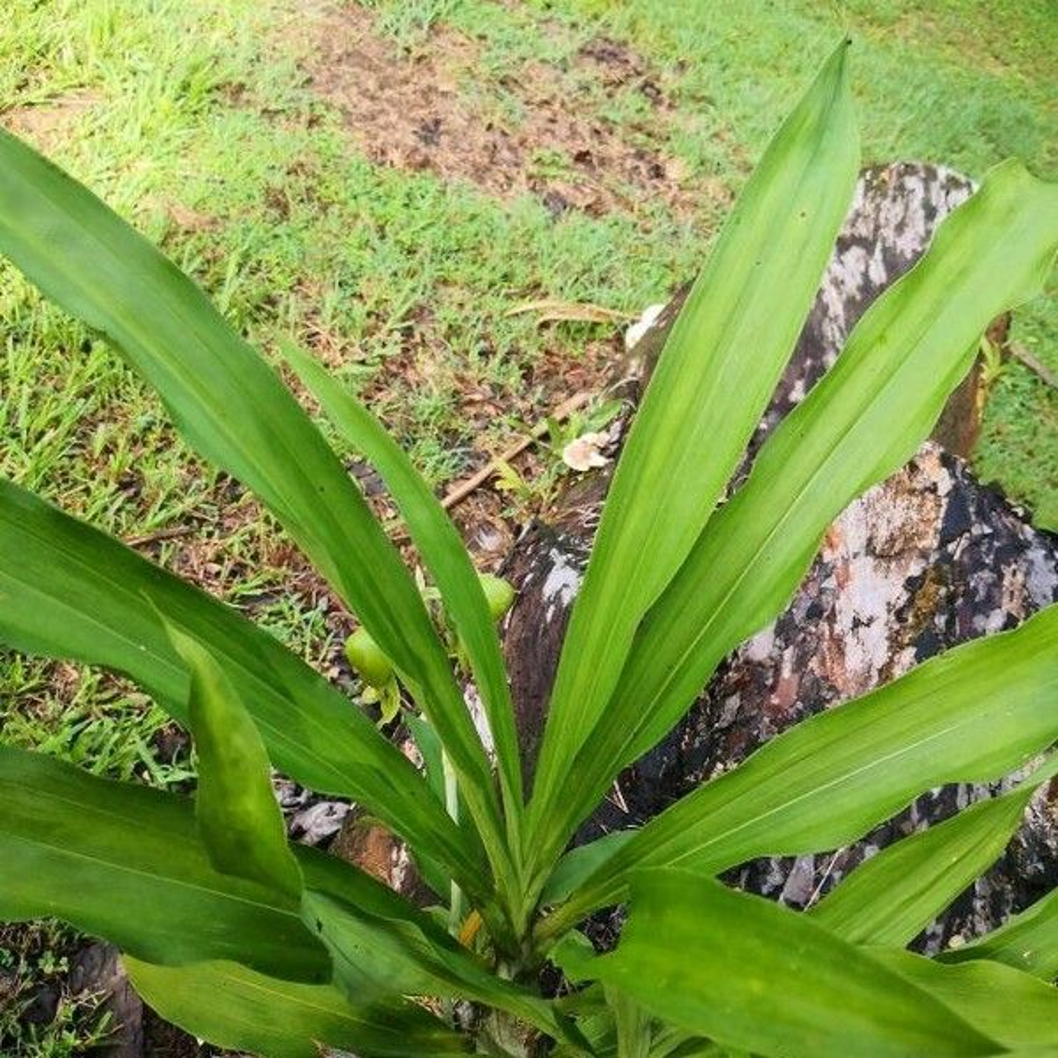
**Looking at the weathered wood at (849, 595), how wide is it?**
Approximately 32.7 centimeters

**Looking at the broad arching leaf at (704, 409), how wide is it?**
Approximately 5.5 centimeters

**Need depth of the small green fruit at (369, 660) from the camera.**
Approximately 110.9 centimeters

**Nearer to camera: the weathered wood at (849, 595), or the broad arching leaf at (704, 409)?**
The broad arching leaf

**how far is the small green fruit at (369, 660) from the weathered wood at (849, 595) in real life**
Approximately 30.8 centimeters

